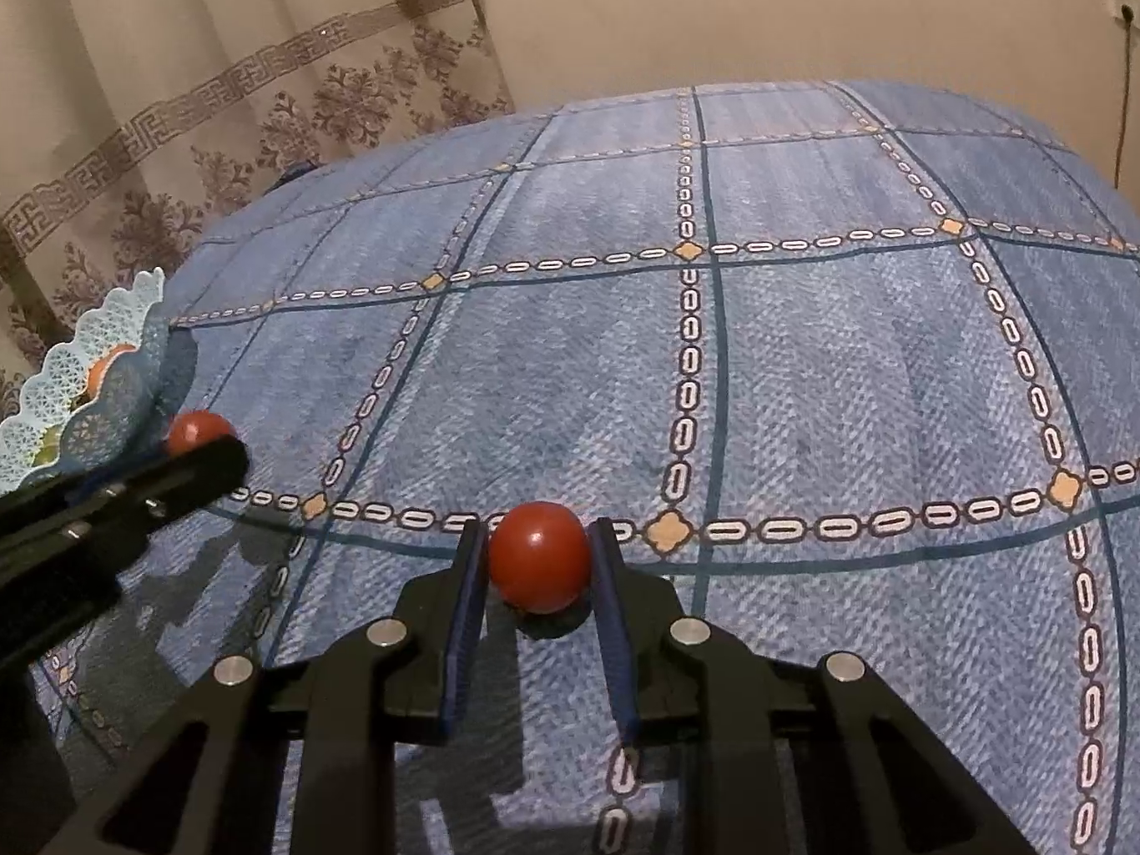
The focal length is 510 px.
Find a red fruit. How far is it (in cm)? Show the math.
Location: (540, 544)
Edge pixels: (538, 502), (538, 614)
Apparent size = 614 − 502 = 112 px
True size ≈ 2.7 cm
Depth = focal length × true size ÷ apparent size = 510 × 2.7 ÷ 112 = 12.3 cm
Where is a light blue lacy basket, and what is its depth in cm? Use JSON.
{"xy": [141, 370], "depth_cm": 22.8}
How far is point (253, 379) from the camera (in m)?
0.244
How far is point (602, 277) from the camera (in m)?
0.217
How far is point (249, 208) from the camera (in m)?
0.483
